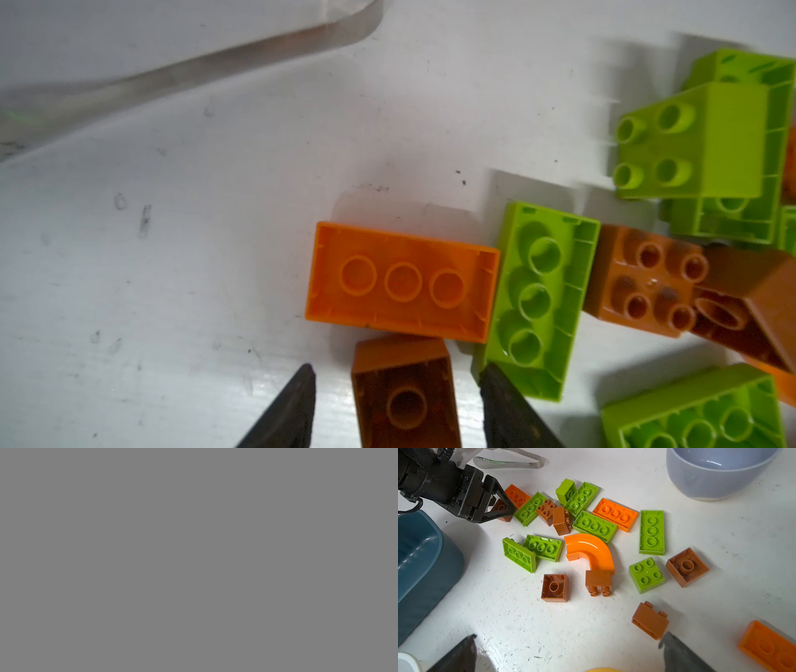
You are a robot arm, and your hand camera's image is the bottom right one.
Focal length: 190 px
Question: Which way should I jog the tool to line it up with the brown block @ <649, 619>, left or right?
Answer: right

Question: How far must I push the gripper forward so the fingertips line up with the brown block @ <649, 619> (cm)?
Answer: approximately 7.8 centimeters

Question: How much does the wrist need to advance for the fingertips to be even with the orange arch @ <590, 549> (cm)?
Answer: approximately 17.7 centimeters

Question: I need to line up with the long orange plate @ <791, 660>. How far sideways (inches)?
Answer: right 8.0 inches

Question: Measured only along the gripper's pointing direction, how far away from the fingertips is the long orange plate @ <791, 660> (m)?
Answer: approximately 0.043 meters

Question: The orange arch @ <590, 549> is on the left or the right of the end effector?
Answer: right

